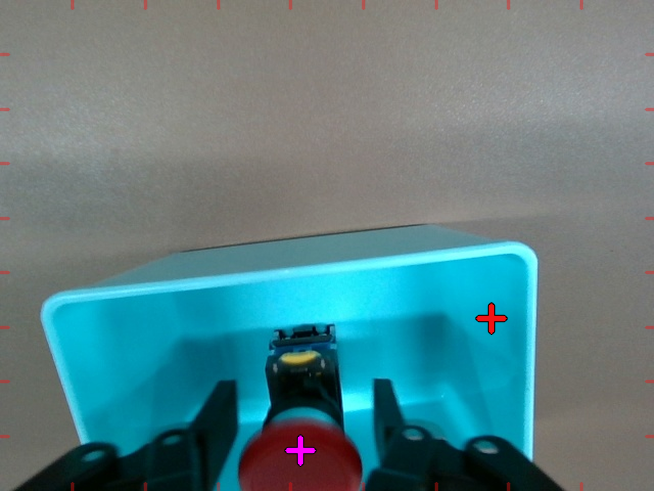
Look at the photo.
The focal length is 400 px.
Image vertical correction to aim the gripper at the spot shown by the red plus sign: Up.
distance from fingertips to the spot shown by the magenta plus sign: 5.3 cm.
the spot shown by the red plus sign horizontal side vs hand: Right.
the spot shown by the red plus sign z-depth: 14.0 cm.
